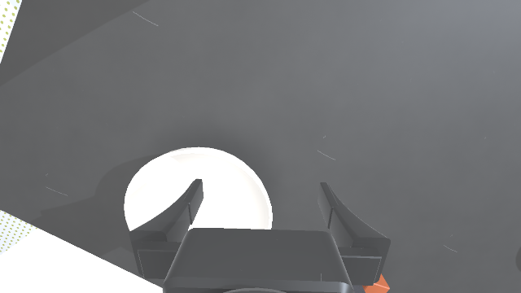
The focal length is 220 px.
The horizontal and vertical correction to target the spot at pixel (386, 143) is 14 cm to the right and 0 cm up.
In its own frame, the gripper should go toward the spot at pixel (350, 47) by 9 cm to the right and 10 cm up.
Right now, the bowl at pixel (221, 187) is 11 cm from the gripper tips.
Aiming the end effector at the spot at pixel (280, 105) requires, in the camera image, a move up.
